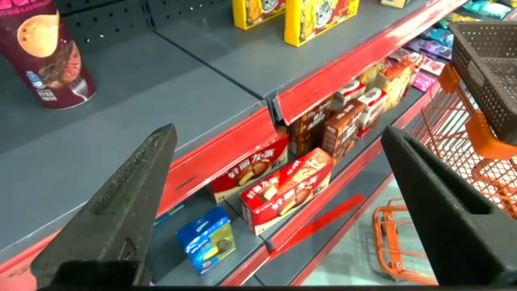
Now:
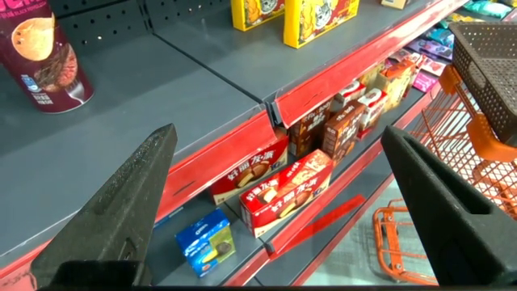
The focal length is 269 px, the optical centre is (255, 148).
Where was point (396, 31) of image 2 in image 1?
[395, 30]
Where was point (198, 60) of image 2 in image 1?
[200, 58]
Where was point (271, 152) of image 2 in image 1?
[272, 150]
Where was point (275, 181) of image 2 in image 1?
[276, 179]
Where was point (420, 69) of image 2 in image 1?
[420, 69]
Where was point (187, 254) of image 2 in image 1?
[188, 251]
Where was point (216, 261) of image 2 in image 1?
[217, 258]
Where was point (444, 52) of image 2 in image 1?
[444, 52]
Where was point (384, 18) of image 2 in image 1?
[383, 17]
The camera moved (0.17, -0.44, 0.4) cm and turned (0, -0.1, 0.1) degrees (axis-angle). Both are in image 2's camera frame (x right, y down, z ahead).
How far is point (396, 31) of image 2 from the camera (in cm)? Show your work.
Match in image 1: (395, 30)
Lens distortion: small
With the camera's turn undone = (395, 30) rotated by (0, 0.1, -0.1) degrees = (395, 30)
Shift in x = 395 - 396 = -1 px, too small to triangulate
Depth by eye ≈ 43.8 cm
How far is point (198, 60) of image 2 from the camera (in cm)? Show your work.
Match in image 1: (200, 58)
Lens distortion: small
With the camera's turn undone = (200, 58) rotated by (0, 0.1, -0.1) degrees = (200, 58)
Shift in x = 200 - 198 = 2 px, too small to triangulate
Depth by eye ≈ 37.2 cm
